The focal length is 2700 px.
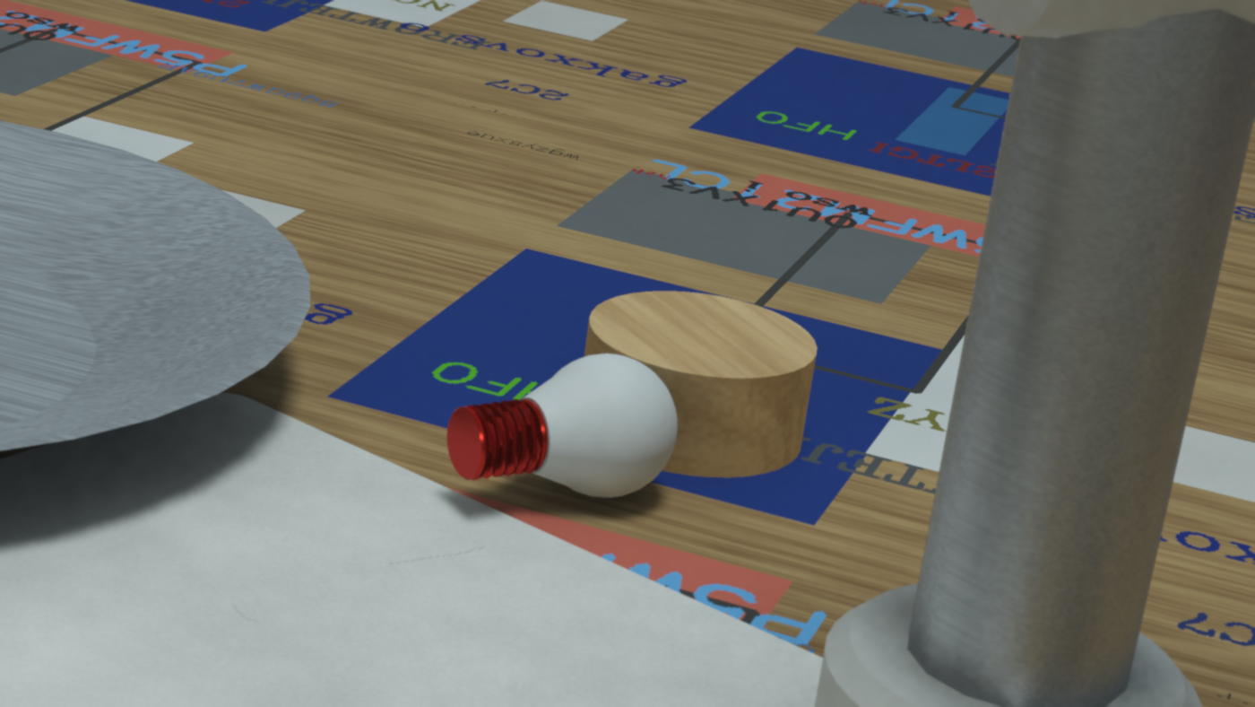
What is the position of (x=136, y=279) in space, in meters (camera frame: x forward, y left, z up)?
(0.678, 0.123, 0.019)

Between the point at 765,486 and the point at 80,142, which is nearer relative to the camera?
the point at 765,486

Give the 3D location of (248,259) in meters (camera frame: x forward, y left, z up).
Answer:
(0.670, 0.094, 0.023)

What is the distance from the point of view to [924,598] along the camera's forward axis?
0.480m

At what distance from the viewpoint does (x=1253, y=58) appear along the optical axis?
0.435 metres

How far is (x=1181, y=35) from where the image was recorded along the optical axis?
0.427 m

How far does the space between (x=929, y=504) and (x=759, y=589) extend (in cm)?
7.0

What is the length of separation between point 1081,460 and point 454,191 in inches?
15.04

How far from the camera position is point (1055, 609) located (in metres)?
0.464

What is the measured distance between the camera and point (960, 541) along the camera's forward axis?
0.468 m

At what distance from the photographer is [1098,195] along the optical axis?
43.7 cm

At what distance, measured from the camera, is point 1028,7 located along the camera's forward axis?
1.392 ft

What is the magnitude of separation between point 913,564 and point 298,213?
0.246 metres

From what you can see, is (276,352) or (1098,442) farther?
(276,352)

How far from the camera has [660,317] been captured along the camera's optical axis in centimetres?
65.7

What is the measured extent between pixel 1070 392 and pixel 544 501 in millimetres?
188

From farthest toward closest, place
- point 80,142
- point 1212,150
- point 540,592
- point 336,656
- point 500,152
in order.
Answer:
1. point 500,152
2. point 80,142
3. point 540,592
4. point 336,656
5. point 1212,150
